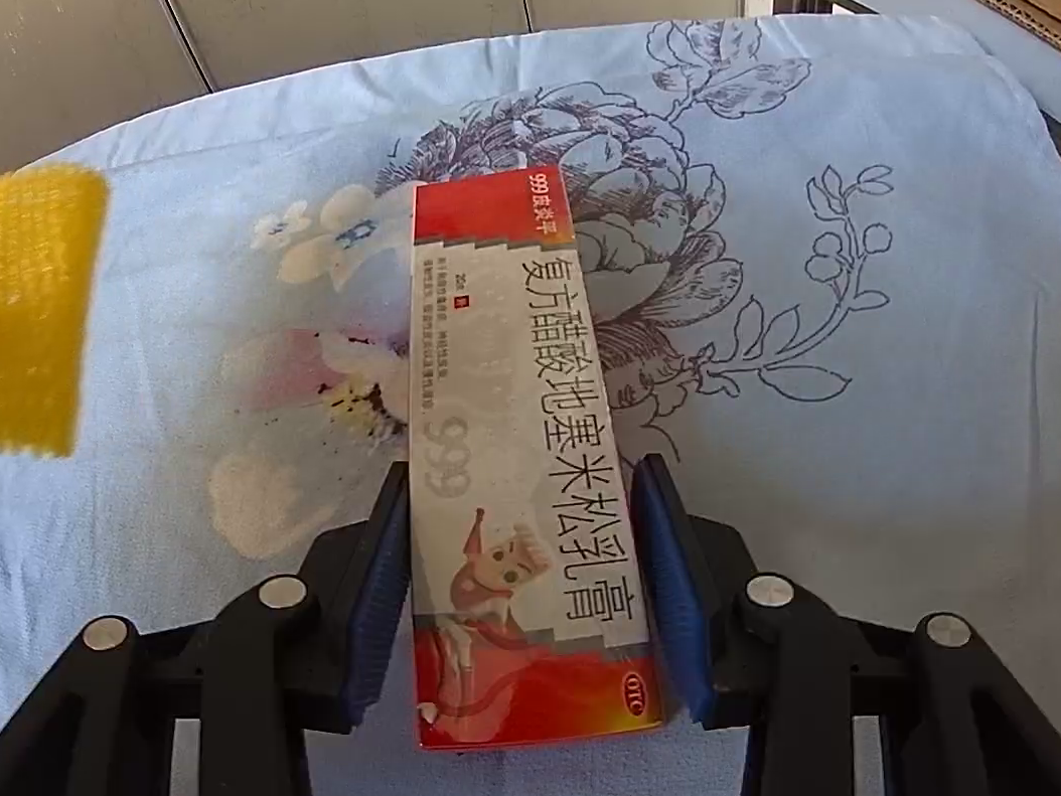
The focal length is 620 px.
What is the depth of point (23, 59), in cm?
45.4
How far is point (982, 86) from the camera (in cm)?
16.6
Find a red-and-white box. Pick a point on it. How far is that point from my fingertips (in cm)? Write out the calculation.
Where the fingertips would meet: pixel (532, 486), depth ≈ 12.9 cm
Red-and-white box: pixel (527, 590), depth ≈ 9.8 cm
Ahead = object depth - fingertip depth = 9.8 - 12.9 = -3.1 cm
Right of the fingertips ≈ -0.1 cm
Down from the fingertips ≈ 1.0 cm
Total distance = √(ahead² + right² + down²) = √((-3.1)² + (-0.1)² + 1.0²) = 3.3 cm
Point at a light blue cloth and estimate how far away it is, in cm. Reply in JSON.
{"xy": [891, 353], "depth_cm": 13.3}
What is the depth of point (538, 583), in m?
0.098
